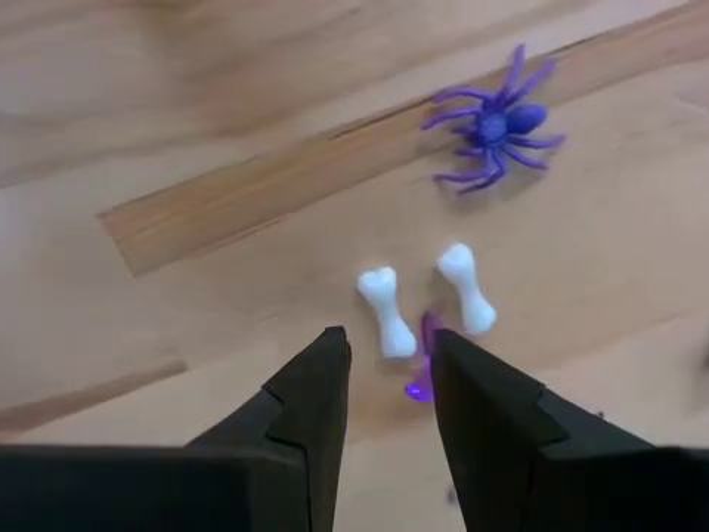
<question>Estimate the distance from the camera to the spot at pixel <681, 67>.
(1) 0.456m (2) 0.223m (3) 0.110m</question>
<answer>3</answer>
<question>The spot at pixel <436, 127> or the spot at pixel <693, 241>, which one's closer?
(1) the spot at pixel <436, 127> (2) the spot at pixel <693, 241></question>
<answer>1</answer>
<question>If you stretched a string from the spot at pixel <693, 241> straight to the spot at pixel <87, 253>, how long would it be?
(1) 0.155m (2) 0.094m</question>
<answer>1</answer>
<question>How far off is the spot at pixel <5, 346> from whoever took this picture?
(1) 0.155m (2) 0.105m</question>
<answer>2</answer>
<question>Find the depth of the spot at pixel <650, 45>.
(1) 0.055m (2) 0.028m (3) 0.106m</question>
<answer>3</answer>
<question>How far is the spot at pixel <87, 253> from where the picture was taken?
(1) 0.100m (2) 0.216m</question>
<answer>1</answer>
